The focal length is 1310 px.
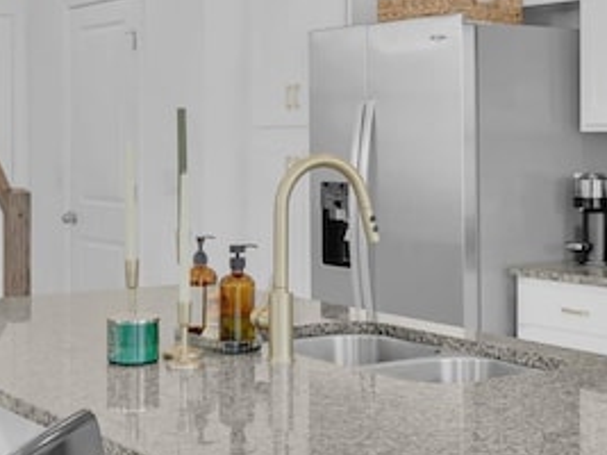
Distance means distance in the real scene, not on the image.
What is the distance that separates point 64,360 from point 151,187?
13.3ft

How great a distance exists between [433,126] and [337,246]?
760mm

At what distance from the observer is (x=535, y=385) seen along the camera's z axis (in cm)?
217

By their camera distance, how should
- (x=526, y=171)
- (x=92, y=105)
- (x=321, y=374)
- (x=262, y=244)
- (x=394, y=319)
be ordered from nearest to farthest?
(x=321, y=374)
(x=394, y=319)
(x=526, y=171)
(x=262, y=244)
(x=92, y=105)

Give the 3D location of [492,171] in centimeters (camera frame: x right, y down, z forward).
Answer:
(65, -19, 449)

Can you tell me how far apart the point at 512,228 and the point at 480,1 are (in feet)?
2.75

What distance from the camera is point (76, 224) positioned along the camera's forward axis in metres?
7.34

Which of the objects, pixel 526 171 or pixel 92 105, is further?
pixel 92 105

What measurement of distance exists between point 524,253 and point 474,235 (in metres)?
0.23

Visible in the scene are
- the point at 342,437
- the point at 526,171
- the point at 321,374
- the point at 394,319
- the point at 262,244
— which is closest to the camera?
the point at 342,437

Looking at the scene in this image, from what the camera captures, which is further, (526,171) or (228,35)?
(228,35)

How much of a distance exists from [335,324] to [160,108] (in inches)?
147

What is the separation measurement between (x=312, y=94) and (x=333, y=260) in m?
0.66

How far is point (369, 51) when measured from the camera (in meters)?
4.88

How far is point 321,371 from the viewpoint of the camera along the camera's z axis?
2.37m

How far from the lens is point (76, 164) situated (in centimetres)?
736

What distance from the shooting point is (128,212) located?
257 centimetres

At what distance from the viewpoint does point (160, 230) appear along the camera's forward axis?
6429 mm

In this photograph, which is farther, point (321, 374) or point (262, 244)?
point (262, 244)

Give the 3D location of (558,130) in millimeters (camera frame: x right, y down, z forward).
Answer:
(915, -347, 4655)

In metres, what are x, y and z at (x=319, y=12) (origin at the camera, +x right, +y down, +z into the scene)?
(0.07, -0.90, 5.46)

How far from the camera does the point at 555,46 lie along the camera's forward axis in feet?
15.2

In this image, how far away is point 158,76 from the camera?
6487mm
